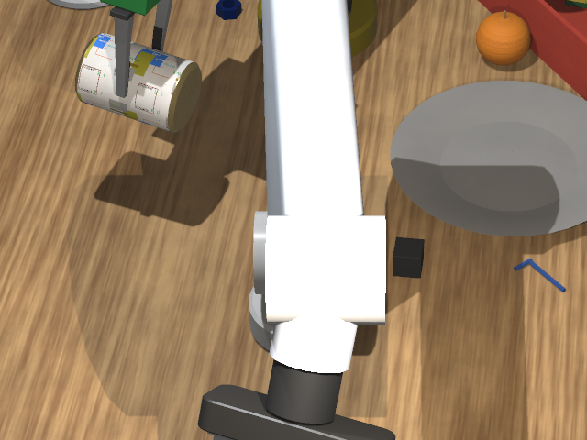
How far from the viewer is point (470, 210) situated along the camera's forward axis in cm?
228.6

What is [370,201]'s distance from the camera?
7.590ft

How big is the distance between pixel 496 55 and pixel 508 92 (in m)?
0.052

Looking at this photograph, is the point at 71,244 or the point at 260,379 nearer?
the point at 260,379

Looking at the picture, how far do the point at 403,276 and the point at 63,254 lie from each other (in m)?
0.351

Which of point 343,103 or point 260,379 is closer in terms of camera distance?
point 343,103

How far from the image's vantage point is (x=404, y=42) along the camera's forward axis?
2.512 meters

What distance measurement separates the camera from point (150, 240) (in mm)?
2276

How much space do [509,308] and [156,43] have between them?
0.446 meters

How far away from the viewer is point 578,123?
238.1cm

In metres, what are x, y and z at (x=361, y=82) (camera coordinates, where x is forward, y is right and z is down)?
(2.461, 0.077, -0.155)

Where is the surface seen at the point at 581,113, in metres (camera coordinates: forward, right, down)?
(2.388, 0.314, -0.116)

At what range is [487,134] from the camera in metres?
2.383

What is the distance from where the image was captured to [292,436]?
1.625 metres

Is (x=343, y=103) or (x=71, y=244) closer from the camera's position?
(x=343, y=103)

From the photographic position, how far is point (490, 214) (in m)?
2.283

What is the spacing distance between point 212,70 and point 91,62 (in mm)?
317
